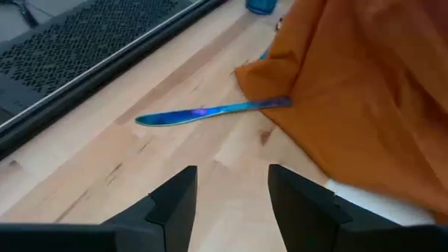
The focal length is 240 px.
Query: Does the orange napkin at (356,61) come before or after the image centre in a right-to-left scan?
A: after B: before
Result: B: before
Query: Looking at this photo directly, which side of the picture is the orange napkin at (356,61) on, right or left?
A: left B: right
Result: B: right
